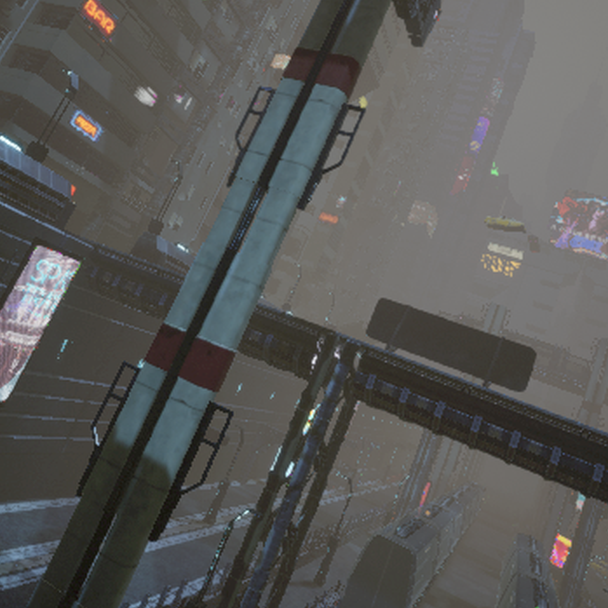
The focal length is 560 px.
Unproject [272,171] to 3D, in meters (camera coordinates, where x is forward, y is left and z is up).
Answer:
(15.61, 0.81, 3.78)

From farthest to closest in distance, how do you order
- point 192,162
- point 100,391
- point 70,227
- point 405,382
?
point 192,162, point 70,227, point 100,391, point 405,382

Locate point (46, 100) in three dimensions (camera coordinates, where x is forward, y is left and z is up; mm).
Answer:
(32713, 14482, 11775)

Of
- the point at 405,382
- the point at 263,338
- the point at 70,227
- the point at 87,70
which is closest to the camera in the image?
the point at 405,382

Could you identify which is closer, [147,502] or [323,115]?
[147,502]

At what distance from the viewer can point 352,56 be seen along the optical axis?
51.2 ft

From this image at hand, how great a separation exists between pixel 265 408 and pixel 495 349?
27.9 metres

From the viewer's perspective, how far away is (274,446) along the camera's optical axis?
52876mm

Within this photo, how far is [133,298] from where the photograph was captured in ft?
84.3

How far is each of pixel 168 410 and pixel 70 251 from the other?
39.6 ft

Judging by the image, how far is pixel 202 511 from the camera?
123ft

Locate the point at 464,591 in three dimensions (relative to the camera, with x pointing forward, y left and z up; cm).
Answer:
(4623, -1319, -2289)

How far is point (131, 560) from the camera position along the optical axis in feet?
47.5

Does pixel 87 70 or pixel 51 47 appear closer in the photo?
pixel 51 47

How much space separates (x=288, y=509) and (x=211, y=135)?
37.9m

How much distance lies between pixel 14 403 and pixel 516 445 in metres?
20.9

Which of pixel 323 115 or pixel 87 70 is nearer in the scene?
pixel 323 115

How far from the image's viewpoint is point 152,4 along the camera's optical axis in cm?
3618

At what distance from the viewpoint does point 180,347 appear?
593 inches

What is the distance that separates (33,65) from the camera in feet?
107

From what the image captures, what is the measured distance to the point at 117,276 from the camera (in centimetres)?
2585

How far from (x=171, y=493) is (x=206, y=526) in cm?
2210

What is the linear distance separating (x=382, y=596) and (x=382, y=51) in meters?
57.9
